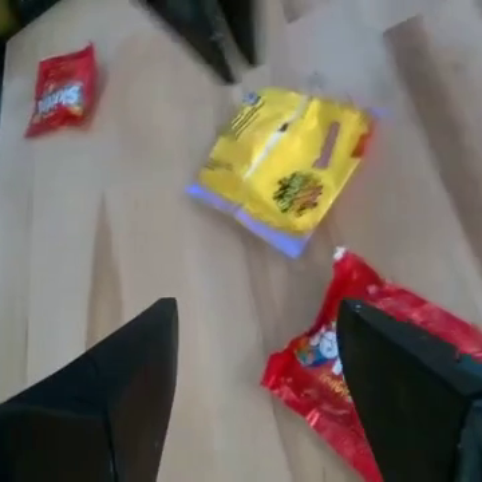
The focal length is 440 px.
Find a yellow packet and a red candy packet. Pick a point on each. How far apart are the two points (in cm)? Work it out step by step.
Yellow packet: pixel (284, 159), depth ≈ 22.2 cm
Red candy packet: pixel (301, 379), depth ≈ 18.4 cm
Difference across the image ≈ 10.0 cm
Depth difference = 22.2 − 18.4 = 3.8 cm
Straight-line distance = √(difference across the image² + depth difference²) = √(10.0² + 3.8²) = 10.7 cm
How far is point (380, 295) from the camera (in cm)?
17.7
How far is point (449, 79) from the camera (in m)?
0.20
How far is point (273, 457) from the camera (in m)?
0.19
